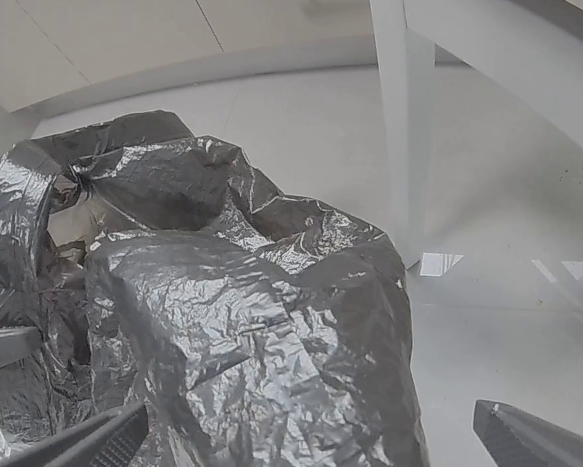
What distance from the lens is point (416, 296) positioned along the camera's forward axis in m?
0.44

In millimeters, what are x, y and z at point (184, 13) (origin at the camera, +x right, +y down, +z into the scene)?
(-186, -379, 524)

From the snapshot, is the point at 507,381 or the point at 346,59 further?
the point at 346,59

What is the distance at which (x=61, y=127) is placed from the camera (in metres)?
0.91

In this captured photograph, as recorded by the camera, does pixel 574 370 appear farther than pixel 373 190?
No

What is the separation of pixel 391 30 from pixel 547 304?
0.40 m

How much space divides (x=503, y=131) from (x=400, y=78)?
42.1cm

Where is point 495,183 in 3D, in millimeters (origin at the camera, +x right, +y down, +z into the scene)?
(302, -75, 463)

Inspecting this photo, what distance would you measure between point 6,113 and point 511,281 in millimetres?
1323

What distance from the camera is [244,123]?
0.66 metres

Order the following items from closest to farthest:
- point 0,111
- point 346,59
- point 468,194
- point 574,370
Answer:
1. point 574,370
2. point 468,194
3. point 346,59
4. point 0,111

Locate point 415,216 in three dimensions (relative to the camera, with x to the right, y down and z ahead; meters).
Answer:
(0.123, -0.017, 0.330)

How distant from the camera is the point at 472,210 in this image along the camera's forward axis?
1.507 feet

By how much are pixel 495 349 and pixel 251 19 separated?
24.15 inches

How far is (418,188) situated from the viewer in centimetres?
28.7

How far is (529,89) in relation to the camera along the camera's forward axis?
0.11 meters

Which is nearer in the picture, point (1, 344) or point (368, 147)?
point (1, 344)

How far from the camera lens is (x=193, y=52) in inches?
23.84

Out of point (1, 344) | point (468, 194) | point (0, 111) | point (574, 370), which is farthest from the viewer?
point (0, 111)

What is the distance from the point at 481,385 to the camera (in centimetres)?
36.6

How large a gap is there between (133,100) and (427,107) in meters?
0.83

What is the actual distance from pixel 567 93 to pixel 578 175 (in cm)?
48.0

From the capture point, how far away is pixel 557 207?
419 mm
